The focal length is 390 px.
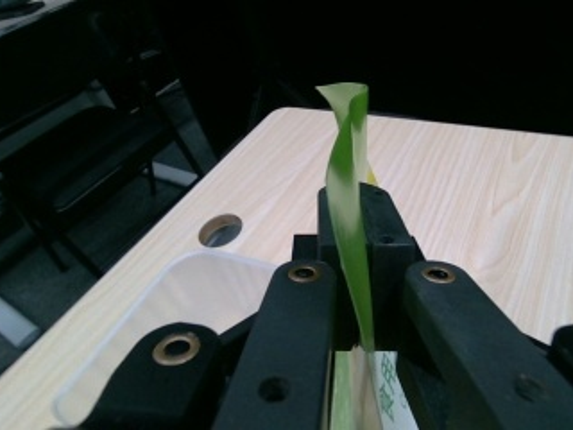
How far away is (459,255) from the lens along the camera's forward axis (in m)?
0.328

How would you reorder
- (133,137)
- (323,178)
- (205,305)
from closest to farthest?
(205,305) → (323,178) → (133,137)

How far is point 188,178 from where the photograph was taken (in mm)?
1621

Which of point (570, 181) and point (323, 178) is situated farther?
point (323, 178)

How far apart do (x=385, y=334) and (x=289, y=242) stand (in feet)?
1.004

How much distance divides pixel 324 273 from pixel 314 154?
424mm

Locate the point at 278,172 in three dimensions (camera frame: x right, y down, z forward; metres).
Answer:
(-0.009, -0.052, 0.481)

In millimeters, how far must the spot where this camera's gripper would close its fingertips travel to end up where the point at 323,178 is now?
345

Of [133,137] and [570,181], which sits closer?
[570,181]

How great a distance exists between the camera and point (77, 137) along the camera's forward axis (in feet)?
3.782

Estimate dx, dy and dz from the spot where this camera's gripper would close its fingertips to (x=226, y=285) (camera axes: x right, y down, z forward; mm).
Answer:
(-66, 47, 186)

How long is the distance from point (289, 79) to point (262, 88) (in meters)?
0.142

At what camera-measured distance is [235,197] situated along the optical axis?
46.4 centimetres

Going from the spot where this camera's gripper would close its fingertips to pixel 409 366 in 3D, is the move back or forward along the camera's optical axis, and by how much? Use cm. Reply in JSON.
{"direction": "back", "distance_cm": 3.3}

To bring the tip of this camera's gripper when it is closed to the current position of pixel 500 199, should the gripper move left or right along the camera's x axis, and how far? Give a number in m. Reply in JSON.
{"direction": "right", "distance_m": 0.189}

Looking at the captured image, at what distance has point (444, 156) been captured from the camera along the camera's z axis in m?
0.428

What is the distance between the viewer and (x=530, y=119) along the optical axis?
740 mm

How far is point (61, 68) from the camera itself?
90.0cm

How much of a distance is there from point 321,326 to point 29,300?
157.3cm

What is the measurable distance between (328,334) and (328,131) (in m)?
0.483

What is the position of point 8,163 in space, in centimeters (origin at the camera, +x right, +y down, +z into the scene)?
(-75.2, -13.9, 111.9)

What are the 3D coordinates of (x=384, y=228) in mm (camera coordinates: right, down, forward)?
(23, 3, 88)

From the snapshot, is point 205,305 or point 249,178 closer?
point 205,305

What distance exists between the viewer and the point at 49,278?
1414 mm

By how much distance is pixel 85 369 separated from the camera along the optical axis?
23.6cm

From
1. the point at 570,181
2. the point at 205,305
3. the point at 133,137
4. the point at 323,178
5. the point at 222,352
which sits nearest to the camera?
the point at 222,352

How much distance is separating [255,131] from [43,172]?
2.445 feet
